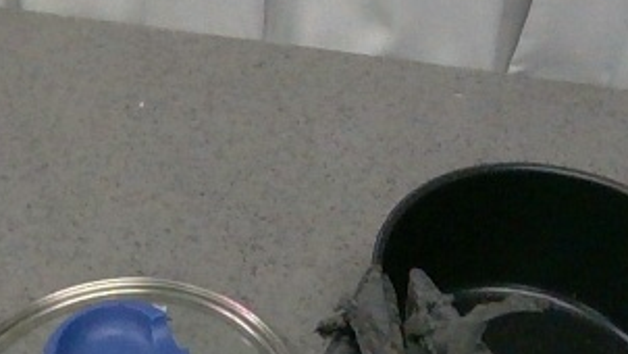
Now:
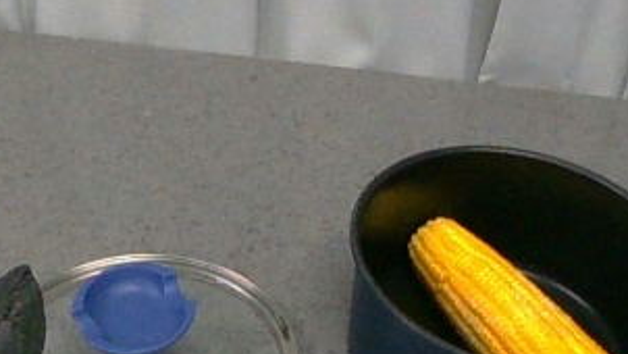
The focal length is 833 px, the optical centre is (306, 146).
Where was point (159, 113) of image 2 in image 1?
[154, 105]
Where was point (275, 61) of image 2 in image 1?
[284, 46]
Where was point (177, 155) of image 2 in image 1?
[173, 155]
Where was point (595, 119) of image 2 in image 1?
out of view
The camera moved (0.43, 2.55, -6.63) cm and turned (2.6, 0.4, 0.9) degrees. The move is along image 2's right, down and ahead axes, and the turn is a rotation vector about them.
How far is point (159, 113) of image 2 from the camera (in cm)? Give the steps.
Match in image 1: (154, 105)
Lens distortion: small
With the camera's turn undone = (154, 105) rotated by (-2.6, -0.4, -0.9) degrees = (148, 145)
Parallax in y = 145 − 113 = 32 px
Pixels from centre = 145 − 146 = -1 px
Depth = (focal length × move down − pixels from centre × move ahead) ÷ parallax = (833 × 2.55 − (-1) × (-6.63)) ÷ 32 = (2124.15 − 6.63) ÷ 32 = 2117.52 ÷ 32 = 66.2 cm
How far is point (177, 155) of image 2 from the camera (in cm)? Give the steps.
Match in image 1: (173, 155)
Lens distortion: small
With the camera's turn undone = (173, 155) rotated by (-2.6, -0.4, -0.9) degrees = (167, 195)
Parallax in y = 195 − 155 = 40 px
Pixels from centre = 195 − 146 = 49 px
Depth = (focal length × move down − pixels from centre × move ahead) ÷ parallax = (833 × 2.55 − 49 × (-6.63)) ÷ 40 = (2124.15 − (-324.87)) ÷ 40 = 2449.02 ÷ 40 = 61.2 cm
